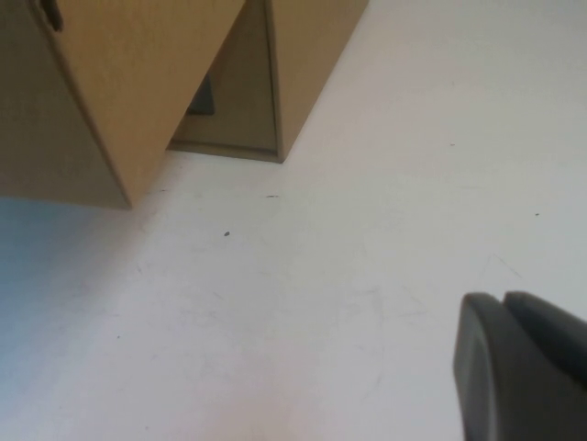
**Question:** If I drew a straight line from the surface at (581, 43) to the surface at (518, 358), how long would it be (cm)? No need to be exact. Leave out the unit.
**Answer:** 52

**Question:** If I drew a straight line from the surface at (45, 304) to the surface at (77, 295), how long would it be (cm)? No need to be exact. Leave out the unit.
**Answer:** 2

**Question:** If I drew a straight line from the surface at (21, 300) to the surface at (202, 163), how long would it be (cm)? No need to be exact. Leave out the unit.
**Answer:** 16

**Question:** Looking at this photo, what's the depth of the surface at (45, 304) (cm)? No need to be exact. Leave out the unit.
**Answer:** 32

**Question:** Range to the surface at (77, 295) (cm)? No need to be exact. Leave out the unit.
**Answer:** 32

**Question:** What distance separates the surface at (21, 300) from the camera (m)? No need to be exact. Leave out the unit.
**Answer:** 0.32

